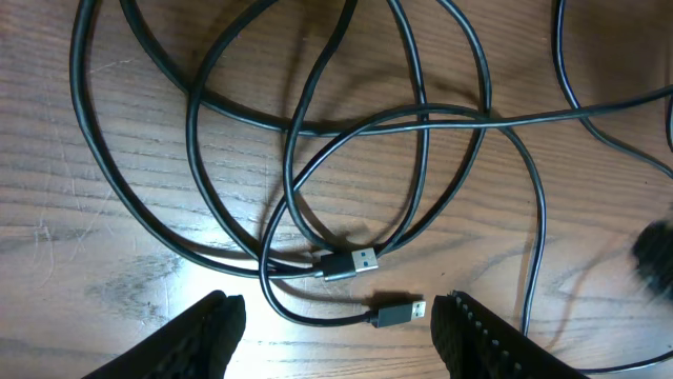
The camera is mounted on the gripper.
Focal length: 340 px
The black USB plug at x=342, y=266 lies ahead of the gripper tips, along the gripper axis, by 0.077 metres.
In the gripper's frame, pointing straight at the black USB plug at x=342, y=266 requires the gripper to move down.
